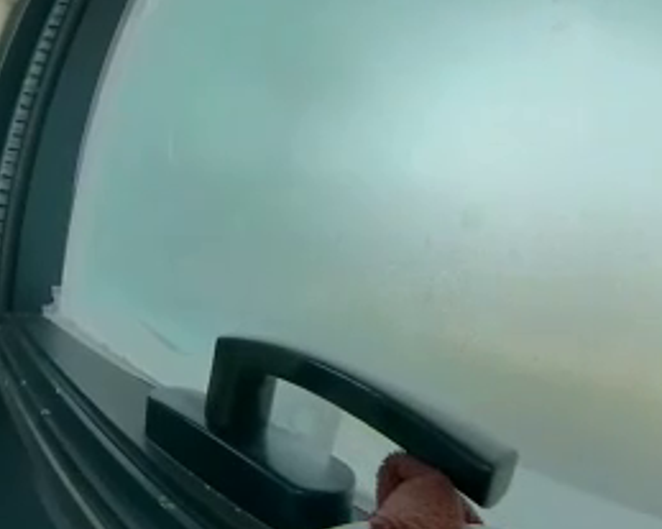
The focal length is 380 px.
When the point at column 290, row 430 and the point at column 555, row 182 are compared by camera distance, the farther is the point at column 290, row 430.
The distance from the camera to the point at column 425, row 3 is 164 millimeters.
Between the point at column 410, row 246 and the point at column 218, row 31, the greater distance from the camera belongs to the point at column 218, row 31.
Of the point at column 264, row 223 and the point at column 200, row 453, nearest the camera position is the point at column 200, row 453.
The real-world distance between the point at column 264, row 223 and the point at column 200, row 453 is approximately 111 millimeters.
